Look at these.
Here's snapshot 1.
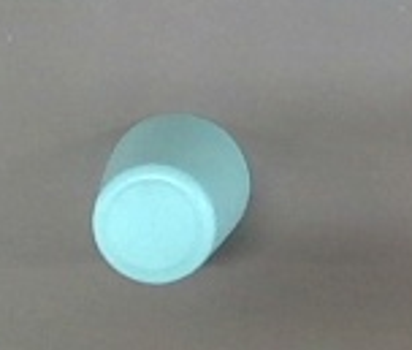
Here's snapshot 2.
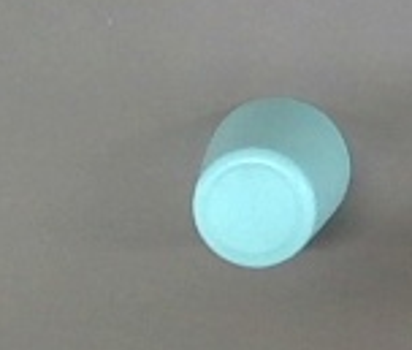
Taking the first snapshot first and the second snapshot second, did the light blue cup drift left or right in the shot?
right
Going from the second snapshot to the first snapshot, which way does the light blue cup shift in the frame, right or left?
left
